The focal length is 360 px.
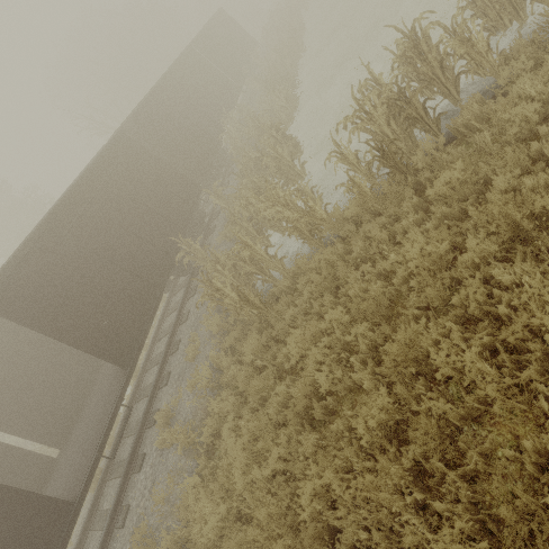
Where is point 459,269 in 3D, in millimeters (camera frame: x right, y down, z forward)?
(2431, -86, 4919)

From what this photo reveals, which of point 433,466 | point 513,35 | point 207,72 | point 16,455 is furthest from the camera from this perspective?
point 207,72

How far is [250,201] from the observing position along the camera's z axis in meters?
10.0

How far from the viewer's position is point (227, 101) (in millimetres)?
18957

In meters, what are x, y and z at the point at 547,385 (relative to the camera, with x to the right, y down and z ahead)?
(2.68, 1.08, 3.80)

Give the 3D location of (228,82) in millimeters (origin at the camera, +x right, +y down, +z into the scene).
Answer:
(-2691, -11161, 20099)

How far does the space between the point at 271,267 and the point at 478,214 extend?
4612 mm

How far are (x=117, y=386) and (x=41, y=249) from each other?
3920 mm

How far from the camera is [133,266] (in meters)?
10.3

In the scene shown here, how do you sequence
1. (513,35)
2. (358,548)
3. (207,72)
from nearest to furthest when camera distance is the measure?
1. (358,548)
2. (513,35)
3. (207,72)

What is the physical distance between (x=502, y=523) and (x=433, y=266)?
3.01 metres

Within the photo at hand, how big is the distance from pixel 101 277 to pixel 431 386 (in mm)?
8231

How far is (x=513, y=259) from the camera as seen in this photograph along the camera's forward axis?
472 centimetres

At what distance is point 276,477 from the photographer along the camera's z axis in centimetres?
569

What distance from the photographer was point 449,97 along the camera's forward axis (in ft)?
23.4

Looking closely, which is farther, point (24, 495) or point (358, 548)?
point (24, 495)

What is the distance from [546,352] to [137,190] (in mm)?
11372

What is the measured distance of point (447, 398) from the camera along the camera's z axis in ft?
13.6

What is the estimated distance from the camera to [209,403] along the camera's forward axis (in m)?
8.41

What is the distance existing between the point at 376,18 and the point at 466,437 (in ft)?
56.2

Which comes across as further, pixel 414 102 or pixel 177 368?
pixel 177 368

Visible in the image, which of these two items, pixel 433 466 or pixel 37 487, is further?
pixel 37 487
